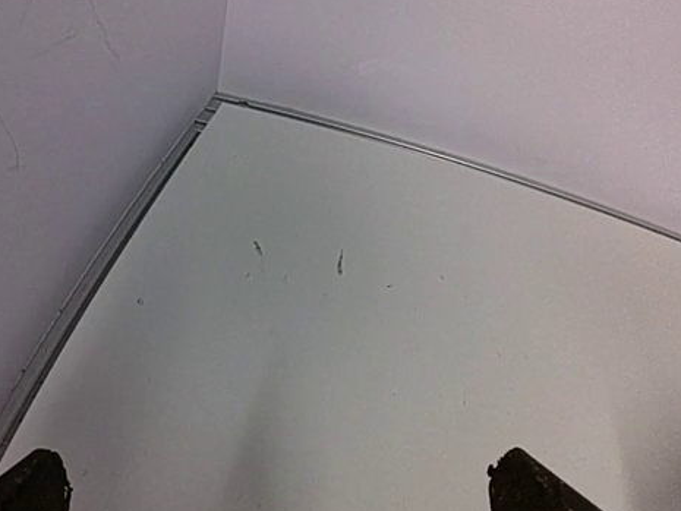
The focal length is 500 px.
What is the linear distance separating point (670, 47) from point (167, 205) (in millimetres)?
544

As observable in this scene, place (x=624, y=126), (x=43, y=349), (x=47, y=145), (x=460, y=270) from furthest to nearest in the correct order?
1. (x=624, y=126)
2. (x=460, y=270)
3. (x=43, y=349)
4. (x=47, y=145)

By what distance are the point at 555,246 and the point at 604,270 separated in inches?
2.25

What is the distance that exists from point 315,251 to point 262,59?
0.271 meters

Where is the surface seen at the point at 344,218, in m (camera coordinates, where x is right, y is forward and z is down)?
(0.004, 0.415, -0.030)

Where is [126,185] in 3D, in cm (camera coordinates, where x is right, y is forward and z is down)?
(-16.8, 36.4, -5.5)

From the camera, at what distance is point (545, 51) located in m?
0.474

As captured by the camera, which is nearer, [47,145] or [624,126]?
[47,145]

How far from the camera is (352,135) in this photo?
514 millimetres

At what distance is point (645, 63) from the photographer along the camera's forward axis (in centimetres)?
45.8

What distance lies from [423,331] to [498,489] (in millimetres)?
252

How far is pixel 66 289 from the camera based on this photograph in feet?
0.977

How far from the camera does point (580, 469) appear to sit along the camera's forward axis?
29.1 cm

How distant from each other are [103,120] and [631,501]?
0.450m

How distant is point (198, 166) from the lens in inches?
16.63

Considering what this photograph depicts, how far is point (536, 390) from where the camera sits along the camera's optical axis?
33.1 centimetres

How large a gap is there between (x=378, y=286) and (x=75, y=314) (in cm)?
21.5

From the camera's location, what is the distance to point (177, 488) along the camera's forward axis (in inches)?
9.14

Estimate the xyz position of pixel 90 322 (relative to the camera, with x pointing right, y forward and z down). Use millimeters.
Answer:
(-158, 288, 45)

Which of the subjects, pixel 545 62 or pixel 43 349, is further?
pixel 545 62

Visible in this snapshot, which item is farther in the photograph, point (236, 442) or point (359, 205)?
point (359, 205)

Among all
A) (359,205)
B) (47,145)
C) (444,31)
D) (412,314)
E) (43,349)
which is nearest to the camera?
(47,145)

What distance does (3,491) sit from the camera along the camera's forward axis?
6.7 centimetres
